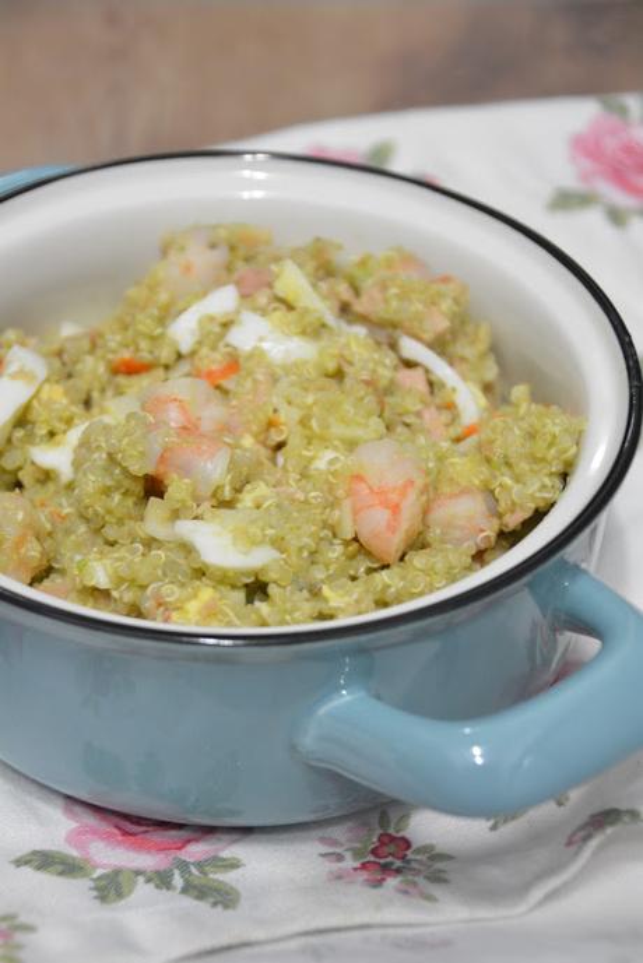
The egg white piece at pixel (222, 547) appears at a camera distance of 48 centimeters.
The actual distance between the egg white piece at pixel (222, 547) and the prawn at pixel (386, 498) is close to 4 centimeters.
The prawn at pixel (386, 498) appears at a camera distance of 49 centimeters.
